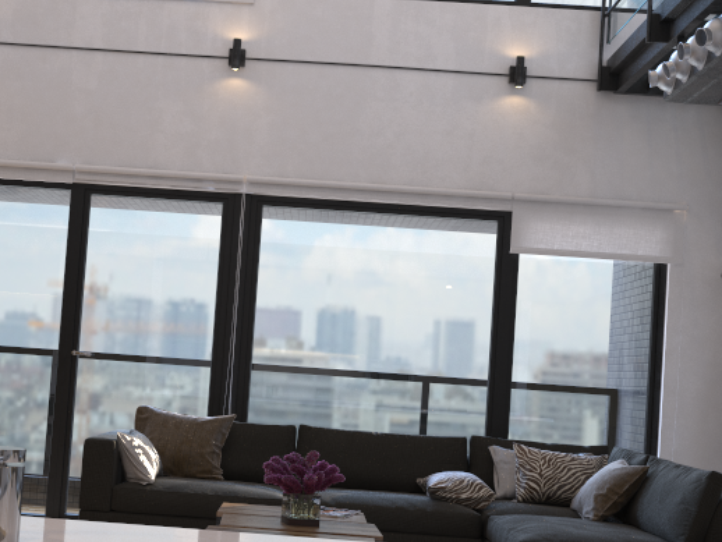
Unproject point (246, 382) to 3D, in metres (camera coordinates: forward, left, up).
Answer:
(7.46, 0.70, -0.68)

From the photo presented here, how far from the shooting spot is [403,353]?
24.7 ft

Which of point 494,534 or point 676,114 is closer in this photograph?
point 494,534

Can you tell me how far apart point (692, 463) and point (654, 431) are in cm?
28

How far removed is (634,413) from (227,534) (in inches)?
233

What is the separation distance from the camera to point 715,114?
7.64 m

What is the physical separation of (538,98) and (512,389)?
177 cm

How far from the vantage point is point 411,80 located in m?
7.59

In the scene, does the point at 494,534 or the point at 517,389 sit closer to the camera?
the point at 494,534

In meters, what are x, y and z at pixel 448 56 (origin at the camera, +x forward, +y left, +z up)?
(7.61, -0.52, 1.30)

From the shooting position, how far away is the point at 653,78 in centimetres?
621

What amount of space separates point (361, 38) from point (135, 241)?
6.09 ft

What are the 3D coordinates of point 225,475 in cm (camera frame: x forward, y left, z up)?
(680, 75, -114)

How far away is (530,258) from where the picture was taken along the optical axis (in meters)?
7.61

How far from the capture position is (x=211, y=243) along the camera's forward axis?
7.54 m

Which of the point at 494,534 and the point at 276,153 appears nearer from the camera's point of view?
the point at 494,534

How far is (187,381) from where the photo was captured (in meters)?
7.46

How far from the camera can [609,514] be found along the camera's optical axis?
6005 millimetres

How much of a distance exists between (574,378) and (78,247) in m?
3.12

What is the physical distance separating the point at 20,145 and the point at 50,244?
2.07ft

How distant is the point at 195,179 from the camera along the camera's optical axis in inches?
294
